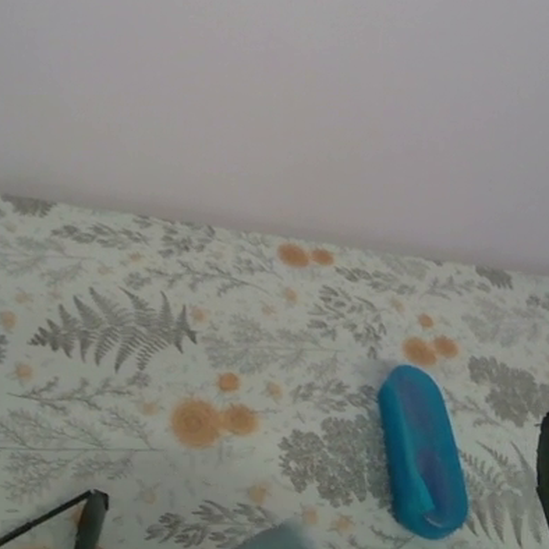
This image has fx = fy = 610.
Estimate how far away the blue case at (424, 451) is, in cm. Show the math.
Real size ~ 6.1 cm
Opposite edges: (388, 456), (455, 447)
Apparent size = sqrt((455 - 388)**2 + (456 - 447)**2) = 68 px
Depth = focal length * real size / apparent size = 610 * 6.1 / 68 = 54.7 cm
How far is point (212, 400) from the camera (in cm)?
54.5
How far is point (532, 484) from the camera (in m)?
0.581
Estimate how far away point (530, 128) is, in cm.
68.9
